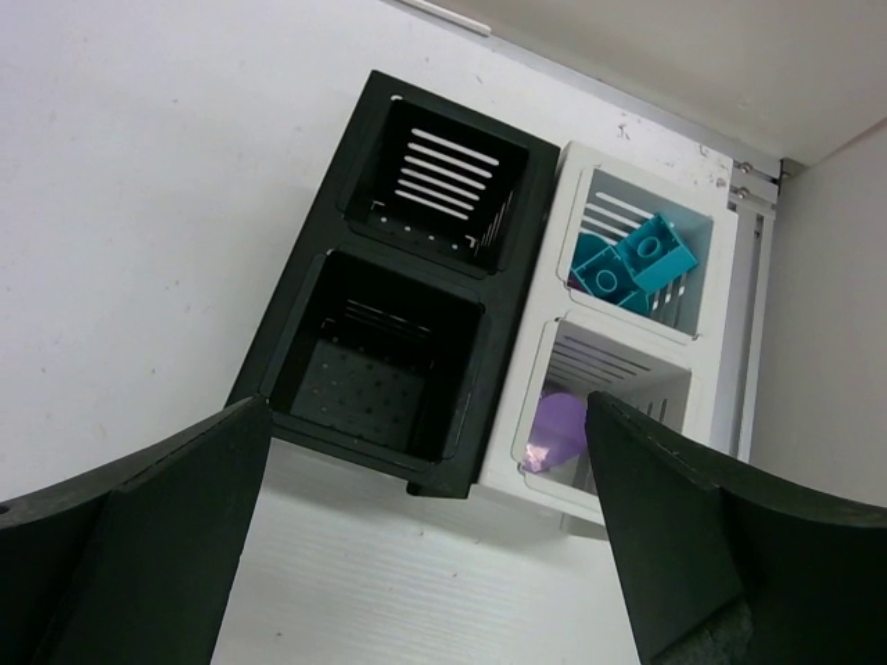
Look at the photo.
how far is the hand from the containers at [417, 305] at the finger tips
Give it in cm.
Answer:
13.2 cm
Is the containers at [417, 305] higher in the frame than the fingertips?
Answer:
yes
